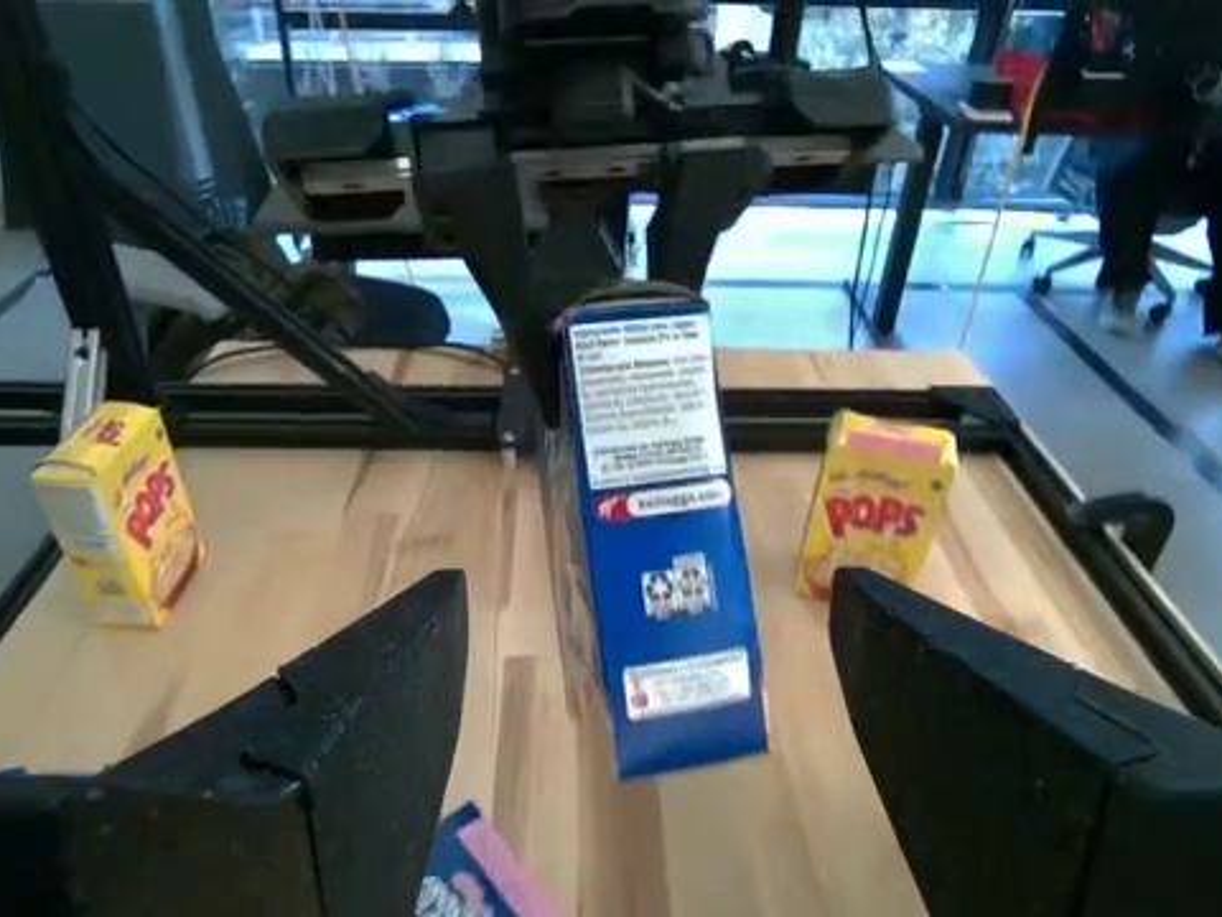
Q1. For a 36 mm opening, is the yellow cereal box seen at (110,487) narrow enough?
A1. No

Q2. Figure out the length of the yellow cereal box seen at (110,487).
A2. About 136 mm

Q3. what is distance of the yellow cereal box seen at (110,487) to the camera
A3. About 466 mm

